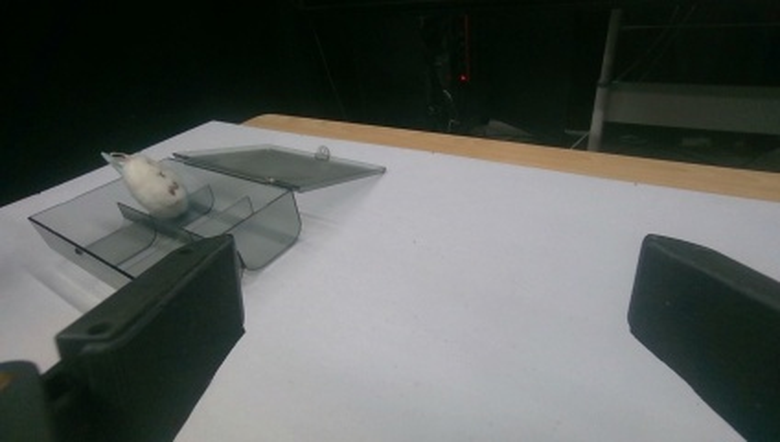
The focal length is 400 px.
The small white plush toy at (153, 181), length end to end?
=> About 7.8 cm
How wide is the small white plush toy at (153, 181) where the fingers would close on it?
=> About 3.7 cm
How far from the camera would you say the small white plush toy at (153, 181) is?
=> About 35.1 cm
